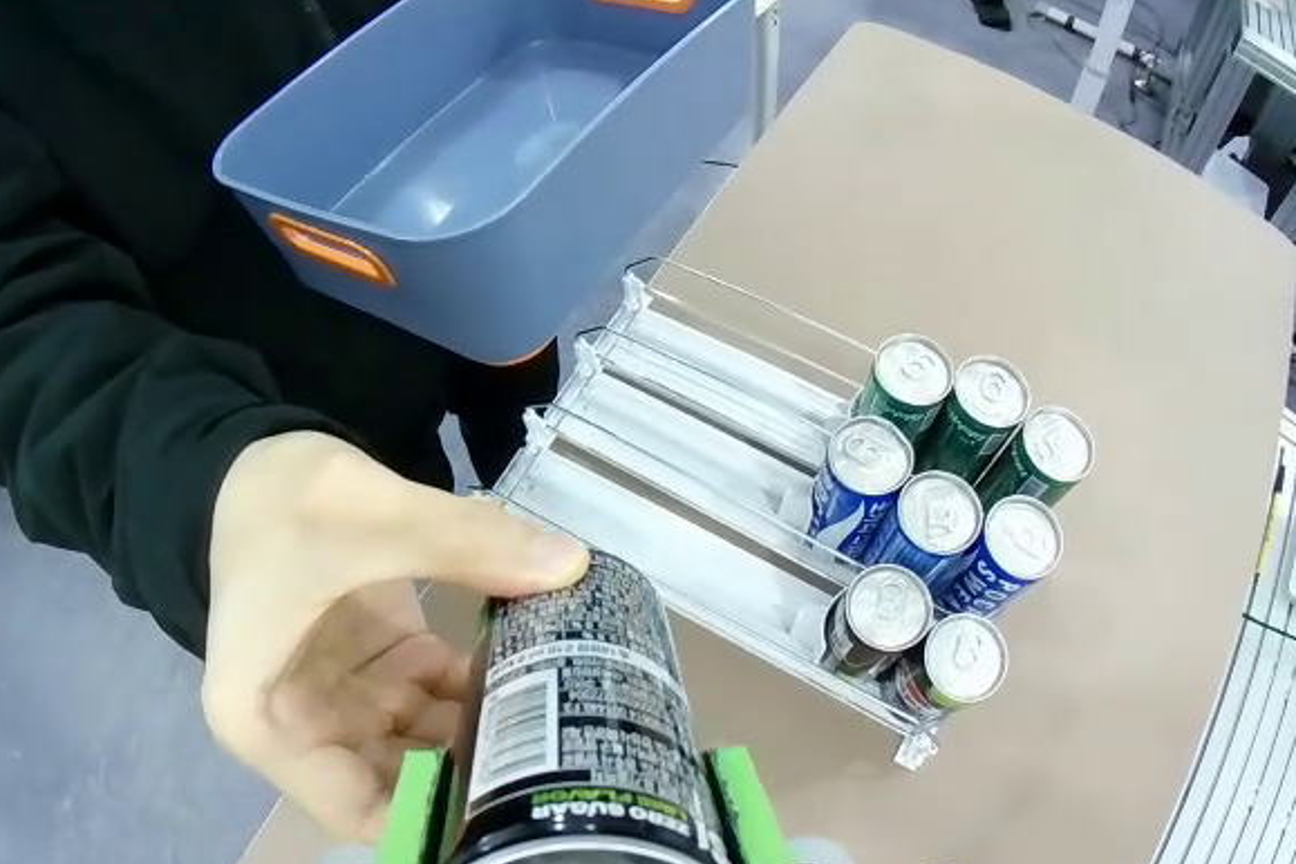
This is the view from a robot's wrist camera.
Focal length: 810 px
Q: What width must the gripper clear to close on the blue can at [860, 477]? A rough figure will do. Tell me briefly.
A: The blue can at [860, 477] is roughly 5 cm across.
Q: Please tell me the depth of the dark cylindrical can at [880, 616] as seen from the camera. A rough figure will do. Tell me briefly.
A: The dark cylindrical can at [880, 616] sits 44 cm from the camera.
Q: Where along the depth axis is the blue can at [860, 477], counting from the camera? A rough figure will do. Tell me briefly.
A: Seen from the camera, the blue can at [860, 477] lies at a depth of 45 cm.
